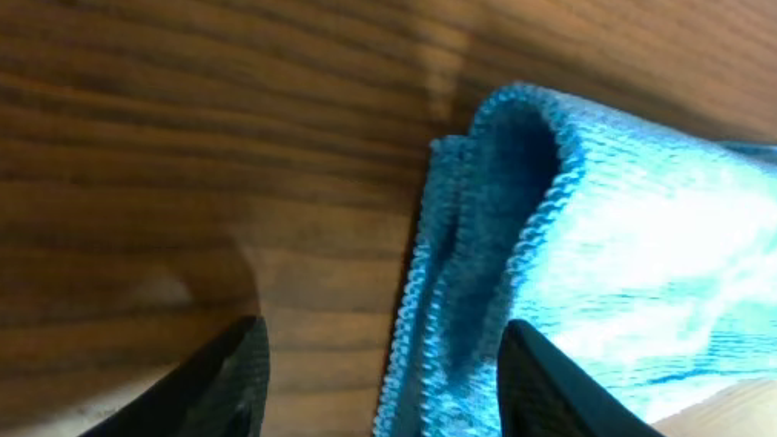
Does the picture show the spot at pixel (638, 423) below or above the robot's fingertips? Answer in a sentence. The spot at pixel (638, 423) appears below the robot's fingertips in the picture.
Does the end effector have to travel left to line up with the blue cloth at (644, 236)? no
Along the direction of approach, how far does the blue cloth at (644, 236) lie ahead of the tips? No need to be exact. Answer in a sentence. Along the tool axis, the blue cloth at (644, 236) sits beyond the tool tip by 5cm.
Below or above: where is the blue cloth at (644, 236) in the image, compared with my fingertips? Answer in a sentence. In the image, the blue cloth at (644, 236) is above the fingertips.
